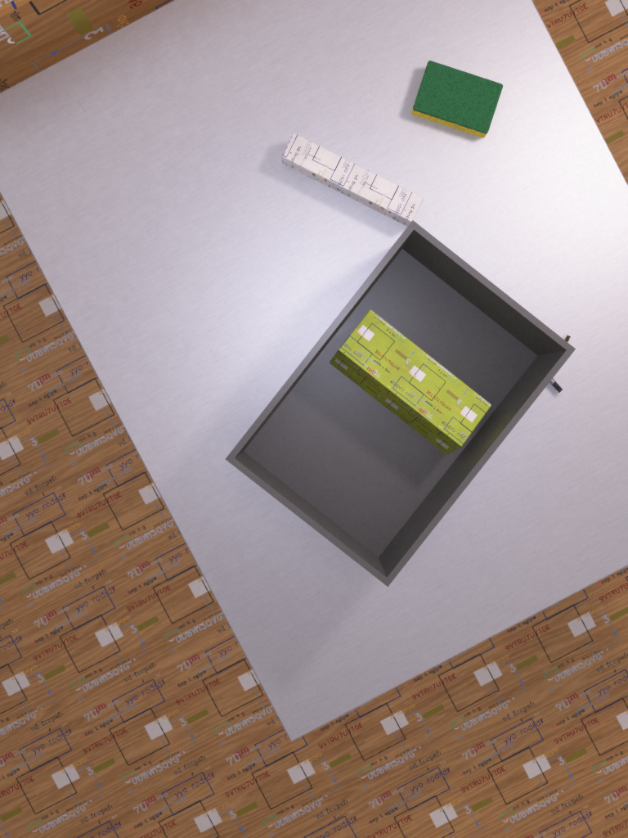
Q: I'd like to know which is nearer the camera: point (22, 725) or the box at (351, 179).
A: Looks like the box at (351, 179).
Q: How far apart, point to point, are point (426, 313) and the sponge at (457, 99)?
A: About 0.30 metres.
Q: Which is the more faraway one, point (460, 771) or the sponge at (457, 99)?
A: Looks like point (460, 771).
